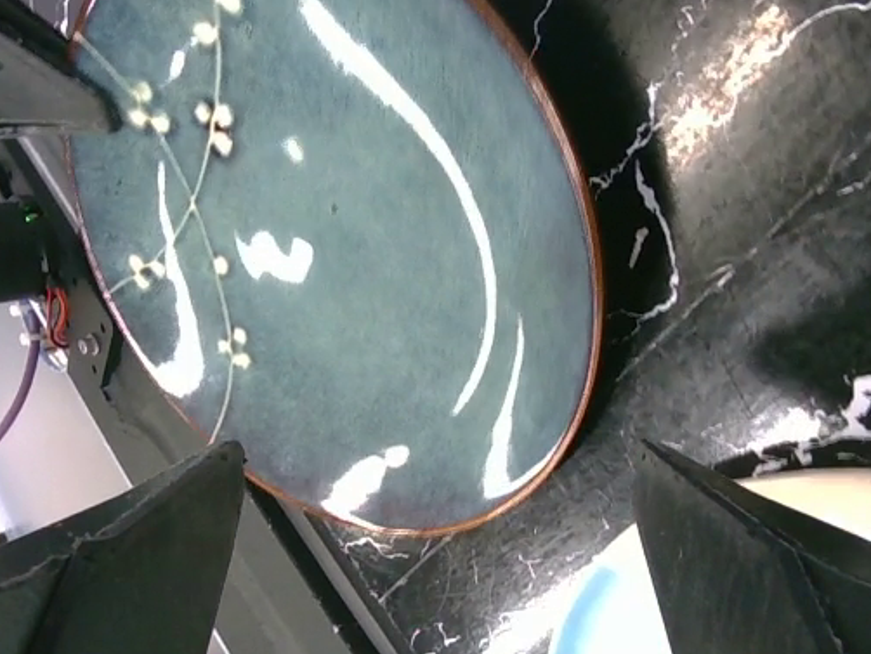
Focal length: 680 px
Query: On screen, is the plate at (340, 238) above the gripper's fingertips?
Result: Yes
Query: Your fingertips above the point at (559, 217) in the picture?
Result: No
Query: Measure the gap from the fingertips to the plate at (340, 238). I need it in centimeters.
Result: Around 11.3 cm
